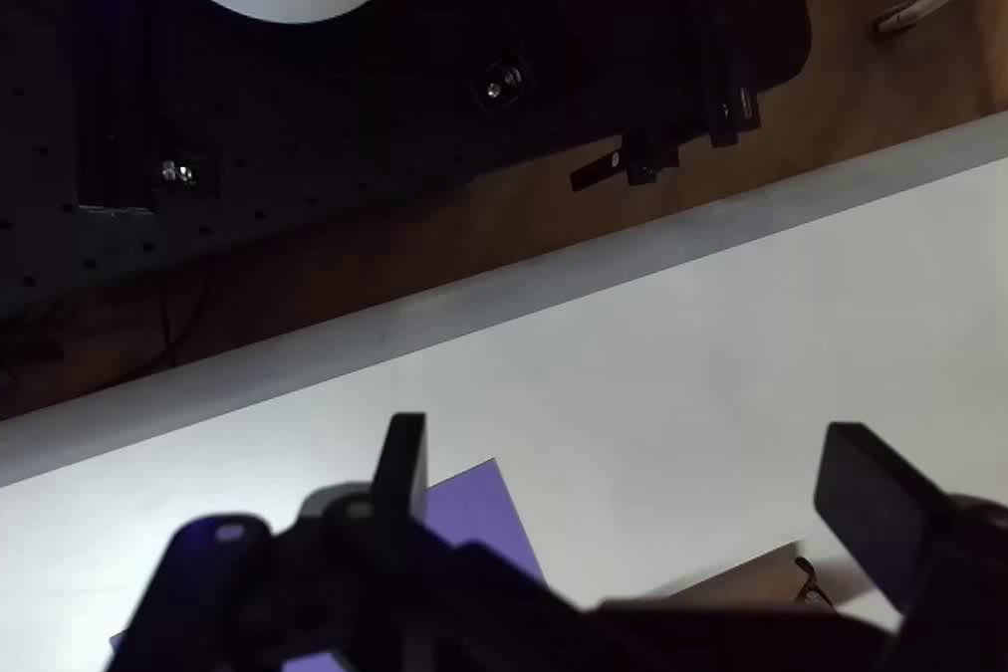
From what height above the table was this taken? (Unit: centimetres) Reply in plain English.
The lens's height over the table is 46.0 centimetres.
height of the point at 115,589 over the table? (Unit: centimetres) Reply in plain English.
Relative to the table, the height of the point at 115,589 is 0.0 centimetres.
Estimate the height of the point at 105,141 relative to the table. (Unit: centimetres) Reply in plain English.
Measured up from the table, the point at 105,141 is at 2.5 centimetres.
